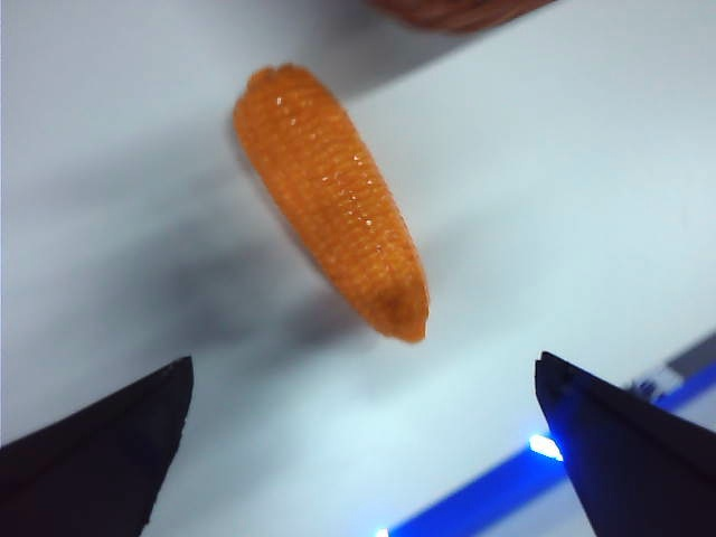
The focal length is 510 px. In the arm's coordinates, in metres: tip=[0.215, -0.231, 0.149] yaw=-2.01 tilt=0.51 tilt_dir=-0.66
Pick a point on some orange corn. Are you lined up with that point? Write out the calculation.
Orange corn: at (331, 198)
Going straight down, the gripper lands at: (338, 357)
Error right in the picture: about -0.005 m
Error up in the picture: about 0.067 m
Picture right, in the arm's axes = (cos(yaw), sin(yaw)) = (cos(-2.01), sin(-2.01)) = (-0.425, -0.905)
Picture up, in the arm's axes = (-sin(yaw), cos(yaw)) = (0.905, -0.425)
Move = error right * picture right + error up * picture up = -0.005 * (-0.425, -0.905) + 0.067 * (0.905, -0.425) = (0.063, -0.024) m
New position = tip + move = (0.215, -0.231) + (0.063, -0.024) = (0.278, -0.255) m
Length of the move = sqrt(0.063^2 + (-0.024)^2) = 0.067 m
Lined up (within 0.02 m)? 0.067 >= 0.02, so no
